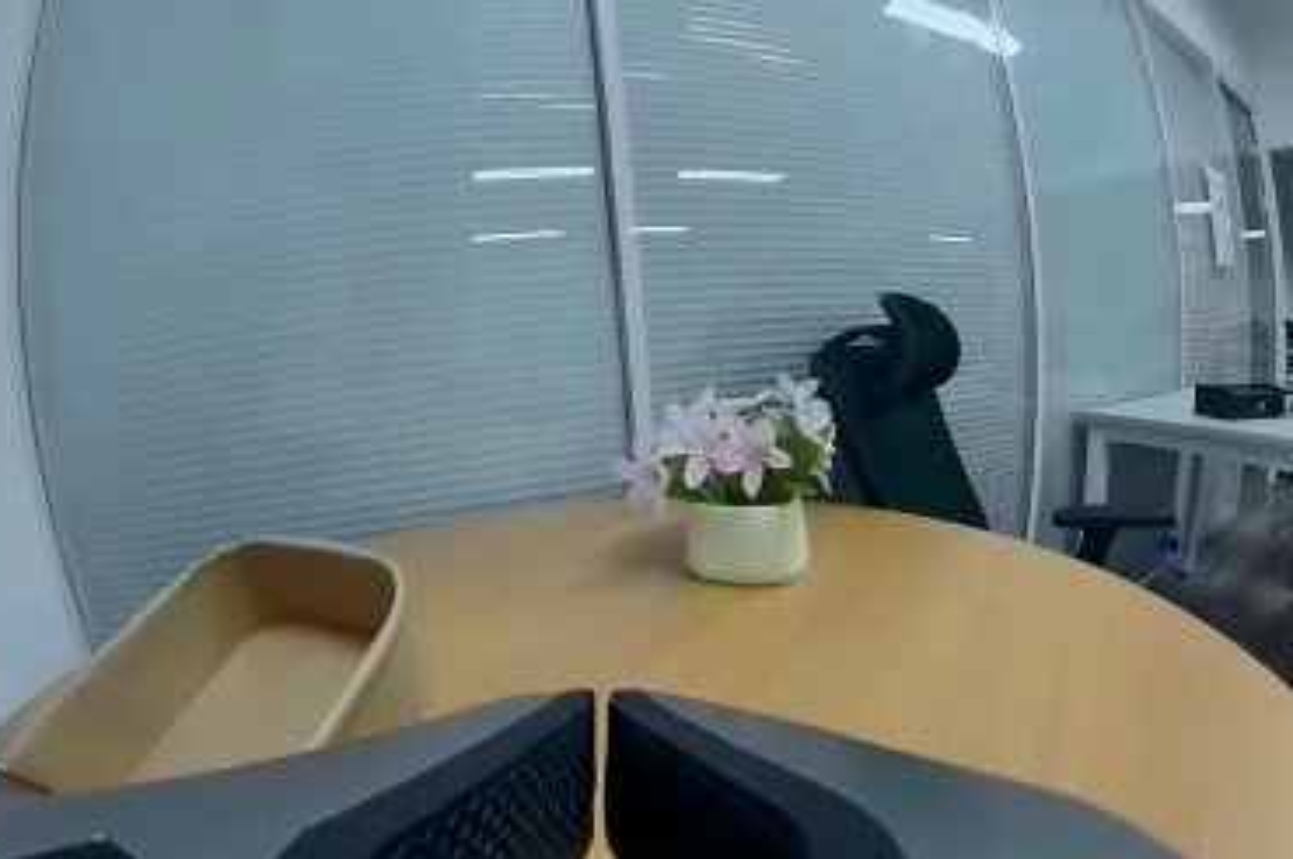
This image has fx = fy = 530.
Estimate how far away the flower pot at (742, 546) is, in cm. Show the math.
Real span ≈ 11.6 cm
Opposite edges: (686, 546), (804, 541)
Span in pixels = sqrt((804 - 686)^2 + (546 - 541)^2) = 118 px
Depth = focal length * real span / span in pixels = 530 * 11.6 / 118 = 52.1 cm
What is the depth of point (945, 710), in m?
0.277
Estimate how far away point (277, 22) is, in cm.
66.8
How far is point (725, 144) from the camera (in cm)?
88.0
